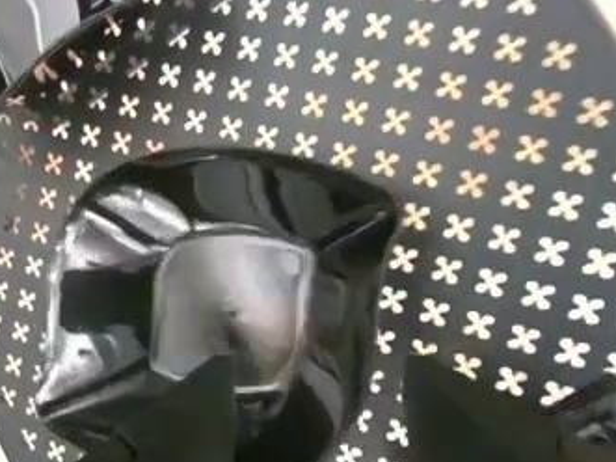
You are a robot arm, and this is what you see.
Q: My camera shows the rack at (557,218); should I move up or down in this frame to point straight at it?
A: up
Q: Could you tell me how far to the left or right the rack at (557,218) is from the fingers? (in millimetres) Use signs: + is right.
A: 58
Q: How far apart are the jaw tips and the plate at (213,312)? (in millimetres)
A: 40
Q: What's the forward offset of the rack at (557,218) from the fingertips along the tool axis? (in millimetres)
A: 45
